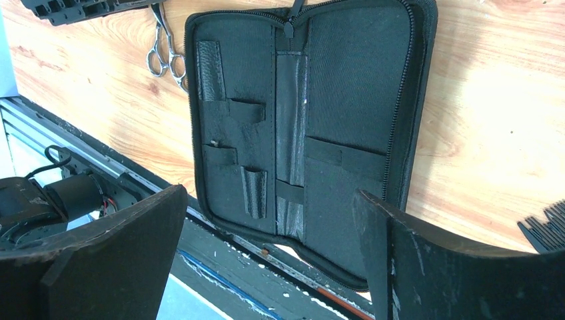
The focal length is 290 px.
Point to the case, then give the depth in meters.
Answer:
(346, 80), 0.206 meters

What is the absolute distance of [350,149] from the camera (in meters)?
0.214

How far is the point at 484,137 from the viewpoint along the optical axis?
19.1 centimetres

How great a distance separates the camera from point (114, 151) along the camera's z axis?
1.352 feet

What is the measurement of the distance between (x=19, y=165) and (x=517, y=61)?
0.823 metres

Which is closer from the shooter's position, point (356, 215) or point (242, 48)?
point (356, 215)

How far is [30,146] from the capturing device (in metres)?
0.548

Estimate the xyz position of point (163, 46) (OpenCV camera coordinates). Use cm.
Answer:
(-12.4, -12.0, 30.4)

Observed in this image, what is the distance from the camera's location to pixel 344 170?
22.5 centimetres

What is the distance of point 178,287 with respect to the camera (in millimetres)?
434

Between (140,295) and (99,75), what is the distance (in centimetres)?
36.7

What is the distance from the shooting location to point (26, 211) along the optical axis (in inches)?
13.49

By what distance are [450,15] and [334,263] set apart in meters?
0.210

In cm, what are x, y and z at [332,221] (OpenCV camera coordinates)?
(4.6, 5.4, 24.7)

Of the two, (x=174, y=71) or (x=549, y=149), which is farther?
(x=174, y=71)

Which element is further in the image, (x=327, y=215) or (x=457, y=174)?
(x=327, y=215)

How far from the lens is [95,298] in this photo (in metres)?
0.077

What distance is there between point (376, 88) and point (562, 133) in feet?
0.368
